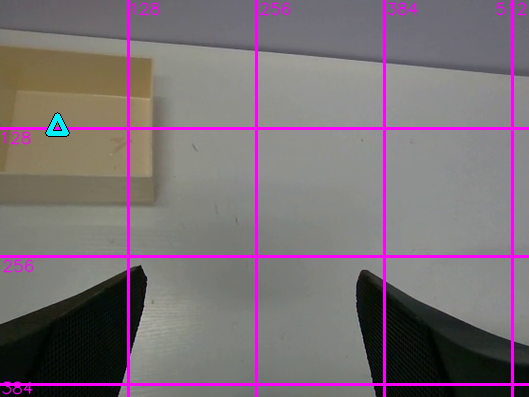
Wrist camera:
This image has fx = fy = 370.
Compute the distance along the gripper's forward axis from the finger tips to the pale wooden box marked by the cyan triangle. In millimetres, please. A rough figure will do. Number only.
288
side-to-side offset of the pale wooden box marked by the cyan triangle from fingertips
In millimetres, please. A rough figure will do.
241 to the left
